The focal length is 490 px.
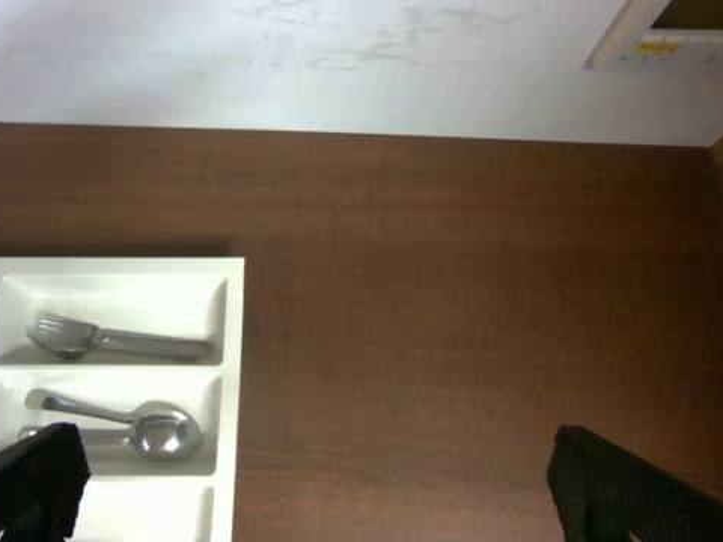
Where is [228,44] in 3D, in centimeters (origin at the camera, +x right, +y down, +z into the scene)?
(-14.1, -24.0, 50.4)

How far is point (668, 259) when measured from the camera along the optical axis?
62.7cm

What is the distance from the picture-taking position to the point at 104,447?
0.476 metres

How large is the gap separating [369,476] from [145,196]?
1.372ft

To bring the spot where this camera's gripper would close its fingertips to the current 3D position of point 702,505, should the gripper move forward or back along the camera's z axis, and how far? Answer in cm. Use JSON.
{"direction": "back", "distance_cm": 2.7}

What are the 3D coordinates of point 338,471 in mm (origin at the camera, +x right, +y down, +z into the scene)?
(-25, 205, 497)

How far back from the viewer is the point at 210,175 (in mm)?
604

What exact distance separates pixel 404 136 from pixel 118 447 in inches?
19.77

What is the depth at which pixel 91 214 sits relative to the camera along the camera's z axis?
0.569 m

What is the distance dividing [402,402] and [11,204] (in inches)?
20.80

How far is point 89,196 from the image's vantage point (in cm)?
57.7

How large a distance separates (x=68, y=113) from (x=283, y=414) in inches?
18.47

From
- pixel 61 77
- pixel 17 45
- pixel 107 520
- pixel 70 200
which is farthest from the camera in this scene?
pixel 70 200

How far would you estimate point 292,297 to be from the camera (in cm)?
55.8

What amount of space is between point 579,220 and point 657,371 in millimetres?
192

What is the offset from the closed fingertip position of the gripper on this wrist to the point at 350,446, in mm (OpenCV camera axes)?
(-3, 147, 413)

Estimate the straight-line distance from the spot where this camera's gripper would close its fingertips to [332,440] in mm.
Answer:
437

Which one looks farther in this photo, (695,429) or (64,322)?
(695,429)

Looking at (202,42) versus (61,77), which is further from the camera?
(61,77)

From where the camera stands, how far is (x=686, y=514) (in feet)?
0.216

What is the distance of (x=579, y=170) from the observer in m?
0.660

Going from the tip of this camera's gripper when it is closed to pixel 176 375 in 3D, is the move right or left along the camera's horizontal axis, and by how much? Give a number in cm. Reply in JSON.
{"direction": "left", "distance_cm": 17.6}

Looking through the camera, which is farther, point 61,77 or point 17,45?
point 61,77

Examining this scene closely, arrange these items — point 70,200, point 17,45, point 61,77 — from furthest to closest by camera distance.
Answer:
point 70,200 > point 61,77 > point 17,45

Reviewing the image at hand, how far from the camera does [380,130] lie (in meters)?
0.644

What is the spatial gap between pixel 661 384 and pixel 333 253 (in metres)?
0.390

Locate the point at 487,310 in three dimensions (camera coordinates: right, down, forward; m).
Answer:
(0.142, 0.046, 0.577)
